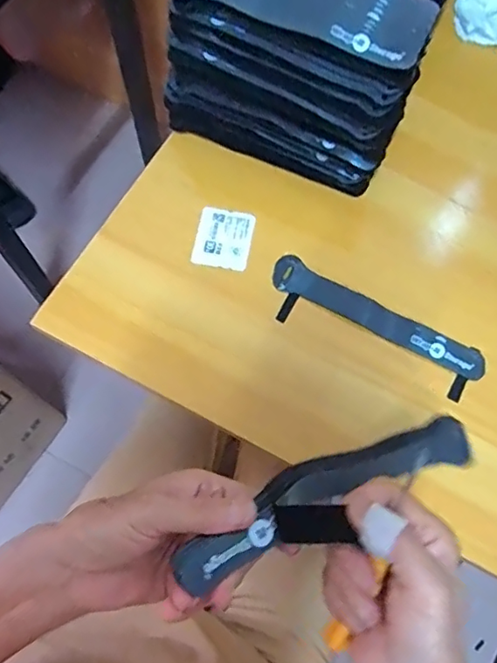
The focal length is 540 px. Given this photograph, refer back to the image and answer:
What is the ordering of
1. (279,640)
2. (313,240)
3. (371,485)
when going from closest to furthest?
1. (371,485)
2. (279,640)
3. (313,240)

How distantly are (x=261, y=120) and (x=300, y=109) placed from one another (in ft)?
0.129

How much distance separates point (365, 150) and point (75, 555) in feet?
1.266

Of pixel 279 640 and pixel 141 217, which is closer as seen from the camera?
pixel 279 640

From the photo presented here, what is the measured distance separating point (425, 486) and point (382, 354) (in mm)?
116

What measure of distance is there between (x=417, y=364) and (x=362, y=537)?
0.785ft

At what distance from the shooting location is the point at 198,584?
9.56 inches

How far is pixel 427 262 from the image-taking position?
1.667 ft

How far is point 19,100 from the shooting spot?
49.64 inches

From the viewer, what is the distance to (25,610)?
271 millimetres

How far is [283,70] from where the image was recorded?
1.528ft

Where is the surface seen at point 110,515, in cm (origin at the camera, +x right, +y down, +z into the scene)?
(-6.8, 9.1, 25.9)

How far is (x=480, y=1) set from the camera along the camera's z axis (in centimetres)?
61.7

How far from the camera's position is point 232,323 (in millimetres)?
468

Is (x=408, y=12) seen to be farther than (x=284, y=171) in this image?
No

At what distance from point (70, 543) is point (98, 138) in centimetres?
112.0

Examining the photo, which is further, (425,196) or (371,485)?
(425,196)

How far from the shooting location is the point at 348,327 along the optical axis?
0.466m

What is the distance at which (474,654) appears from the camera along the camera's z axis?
2.597ft

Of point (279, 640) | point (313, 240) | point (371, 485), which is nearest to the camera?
point (371, 485)

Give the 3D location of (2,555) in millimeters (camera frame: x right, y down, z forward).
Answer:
(-131, 120, 281)

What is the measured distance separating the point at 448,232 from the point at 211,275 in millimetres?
227

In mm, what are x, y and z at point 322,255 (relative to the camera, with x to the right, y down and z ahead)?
(69, -68, 501)
